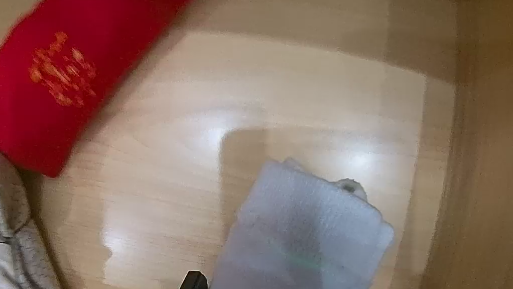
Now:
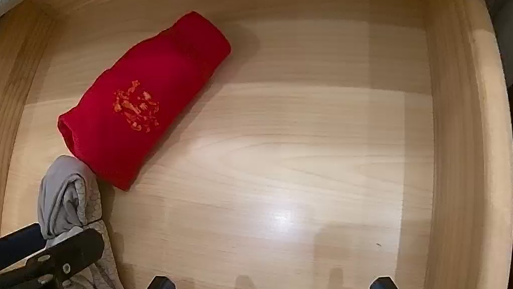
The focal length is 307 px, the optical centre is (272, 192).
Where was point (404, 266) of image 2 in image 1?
[397, 281]
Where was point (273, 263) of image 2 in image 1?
hidden
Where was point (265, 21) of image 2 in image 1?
out of view
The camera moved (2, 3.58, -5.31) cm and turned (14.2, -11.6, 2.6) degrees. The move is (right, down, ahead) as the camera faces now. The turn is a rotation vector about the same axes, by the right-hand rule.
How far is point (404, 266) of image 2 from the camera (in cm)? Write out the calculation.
Match in image 1: (397, 281)
Lens distortion: too large to triangulate
Depth by eye ≈ 17.9 cm
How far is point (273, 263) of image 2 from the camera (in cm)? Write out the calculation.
Match in image 1: hidden, so can't triangulate
Depth by eye ≈ 19.7 cm
